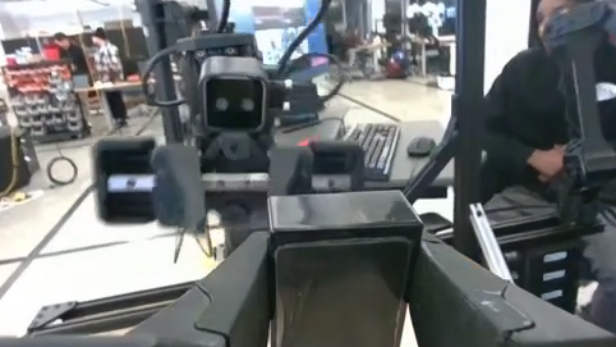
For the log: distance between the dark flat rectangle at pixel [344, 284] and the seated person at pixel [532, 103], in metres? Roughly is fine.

1.46

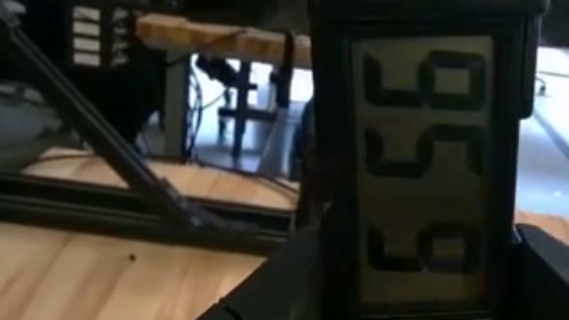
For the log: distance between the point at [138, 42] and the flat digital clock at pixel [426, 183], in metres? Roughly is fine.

1.70

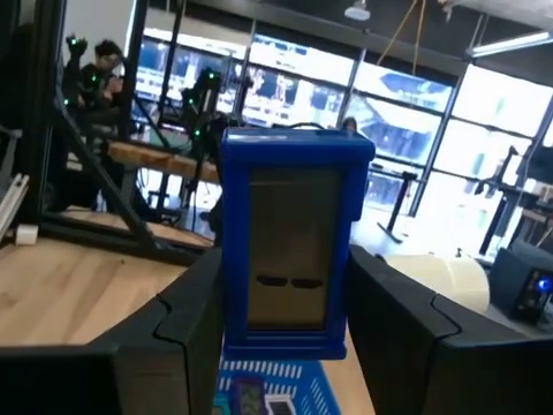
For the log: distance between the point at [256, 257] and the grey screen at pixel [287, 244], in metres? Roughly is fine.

0.01

